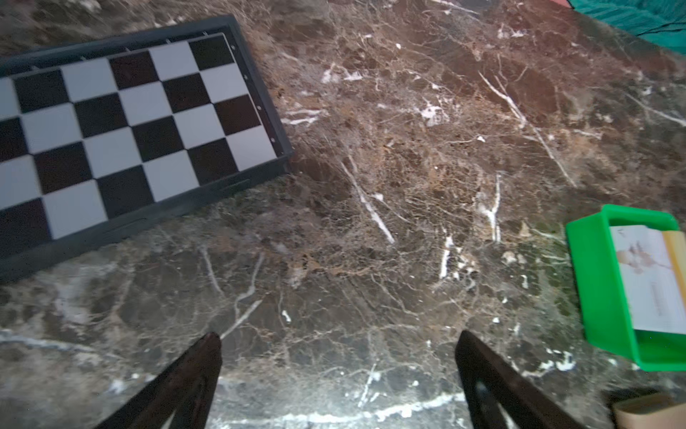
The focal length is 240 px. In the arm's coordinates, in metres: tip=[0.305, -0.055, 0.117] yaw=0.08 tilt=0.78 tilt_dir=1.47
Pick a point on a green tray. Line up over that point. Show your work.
Green tray: pixel (587, 228)
Spot straight below the gripper: (309, 316)
Gap right in the image ~ 0.271 m
Gap up in the image ~ 0.071 m
Image right, in the arm's axes = (cos(yaw), sin(yaw)) = (cos(0.08), sin(0.08)) = (0.997, 0.080)
Image up, in the arm's axes = (-sin(yaw), cos(yaw)) = (-0.080, 0.997)
Move = gap right * image right + gap up * image up = 0.271 * (0.997, 0.080) + 0.071 * (-0.080, 0.997) = (0.265, 0.092) m
New position = tip + move = (0.305, -0.055) + (0.265, 0.092) = (0.570, 0.037) m
Distance to move = sqrt(0.265**2 + 0.092**2) = 0.281 m
Already lined up (within 0.02 m)? 0.281 >= 0.02, so no
